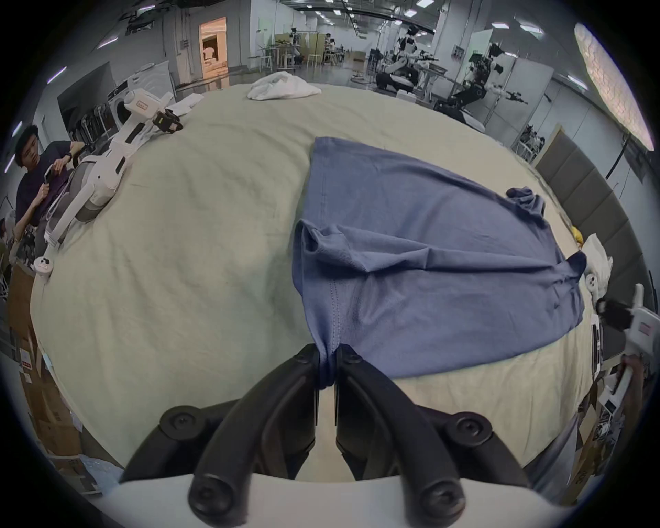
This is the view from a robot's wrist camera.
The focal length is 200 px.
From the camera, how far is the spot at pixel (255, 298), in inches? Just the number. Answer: 6.2
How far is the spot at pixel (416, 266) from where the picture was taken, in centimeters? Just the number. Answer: 18.9
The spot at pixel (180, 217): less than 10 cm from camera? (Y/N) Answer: N
